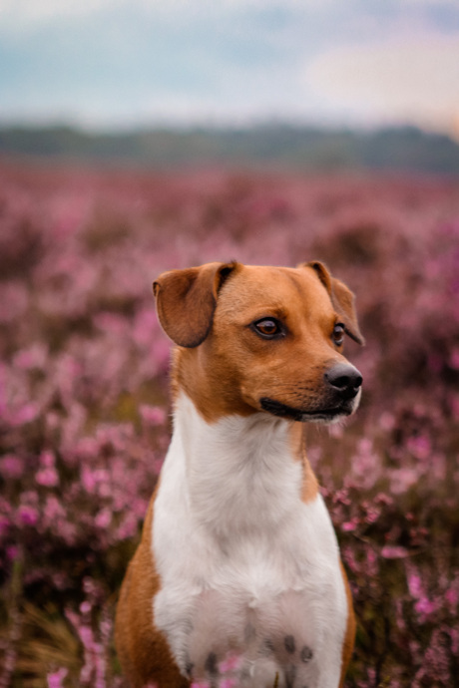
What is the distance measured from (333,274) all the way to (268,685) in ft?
20.3

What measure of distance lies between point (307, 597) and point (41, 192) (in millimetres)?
14534

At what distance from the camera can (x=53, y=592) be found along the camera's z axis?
11.0ft

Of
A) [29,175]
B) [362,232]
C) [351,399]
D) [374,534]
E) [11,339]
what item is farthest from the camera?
[29,175]

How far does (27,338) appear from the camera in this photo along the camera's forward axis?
7.03 m

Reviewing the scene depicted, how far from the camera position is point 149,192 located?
15984mm

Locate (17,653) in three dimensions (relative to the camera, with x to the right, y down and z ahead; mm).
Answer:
(-1145, 1674, 3170)

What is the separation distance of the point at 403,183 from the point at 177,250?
36.2 ft

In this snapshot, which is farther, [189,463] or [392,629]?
[392,629]

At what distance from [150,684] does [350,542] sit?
131 centimetres

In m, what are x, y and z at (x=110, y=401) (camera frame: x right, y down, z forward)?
(-1.03, 0.49, 5.05)

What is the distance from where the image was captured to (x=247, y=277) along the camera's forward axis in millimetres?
2254

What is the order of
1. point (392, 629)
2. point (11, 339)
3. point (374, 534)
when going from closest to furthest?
1. point (392, 629)
2. point (374, 534)
3. point (11, 339)

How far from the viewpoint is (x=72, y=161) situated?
31609 mm

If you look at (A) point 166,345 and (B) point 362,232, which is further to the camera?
(B) point 362,232

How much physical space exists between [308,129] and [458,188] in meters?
36.5

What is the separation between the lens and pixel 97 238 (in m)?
11.0

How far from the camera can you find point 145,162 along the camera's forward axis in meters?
35.8

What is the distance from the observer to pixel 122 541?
11.0 feet

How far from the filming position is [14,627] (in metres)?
2.80

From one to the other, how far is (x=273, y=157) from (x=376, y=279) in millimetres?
40992

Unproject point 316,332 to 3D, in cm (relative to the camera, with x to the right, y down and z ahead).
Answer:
(32, -4, 215)
